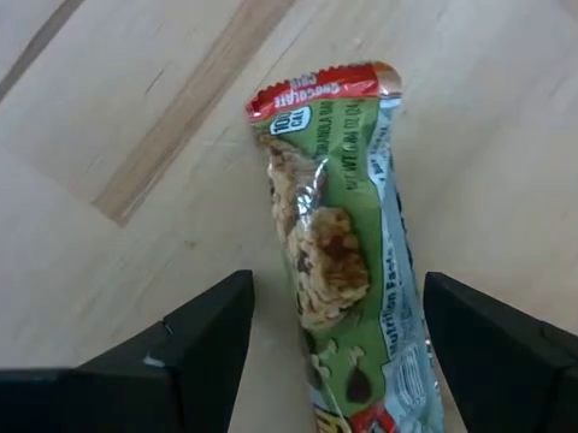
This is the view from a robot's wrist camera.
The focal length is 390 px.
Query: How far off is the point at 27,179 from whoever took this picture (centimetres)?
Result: 10.3 cm.
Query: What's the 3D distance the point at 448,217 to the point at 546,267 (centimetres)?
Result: 3.8 cm.
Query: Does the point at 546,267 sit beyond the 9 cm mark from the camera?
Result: Yes.
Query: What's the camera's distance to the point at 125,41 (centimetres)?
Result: 10.5 cm.
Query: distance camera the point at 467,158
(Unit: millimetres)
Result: 117 mm.
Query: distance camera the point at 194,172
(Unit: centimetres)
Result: 10.8 cm.
